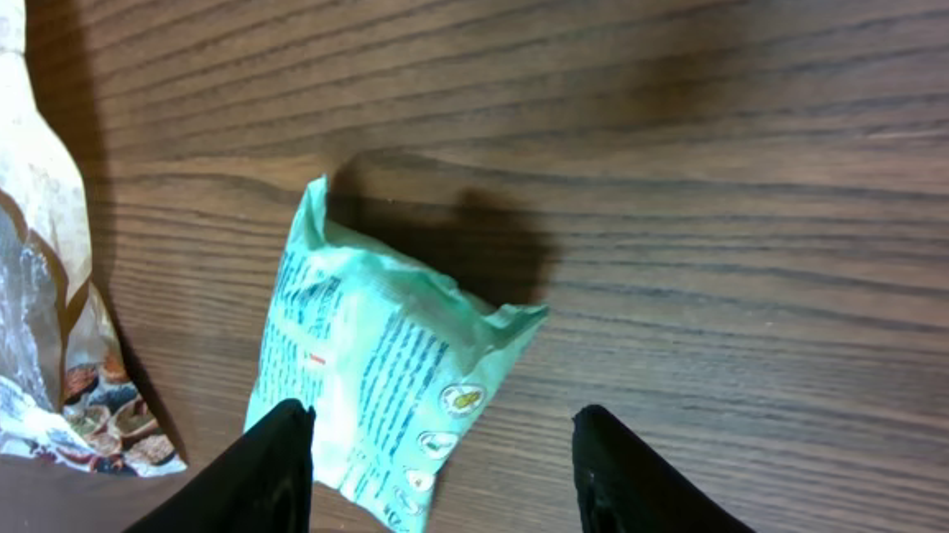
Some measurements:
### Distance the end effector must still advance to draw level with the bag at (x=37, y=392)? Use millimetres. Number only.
91

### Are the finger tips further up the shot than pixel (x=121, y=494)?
Yep

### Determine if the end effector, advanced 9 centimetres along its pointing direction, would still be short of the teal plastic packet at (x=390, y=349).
Nope

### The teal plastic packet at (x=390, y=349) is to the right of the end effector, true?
Nope

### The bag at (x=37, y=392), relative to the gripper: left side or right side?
left

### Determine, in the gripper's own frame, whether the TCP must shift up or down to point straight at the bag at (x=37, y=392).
down

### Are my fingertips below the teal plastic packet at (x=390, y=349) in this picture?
Yep

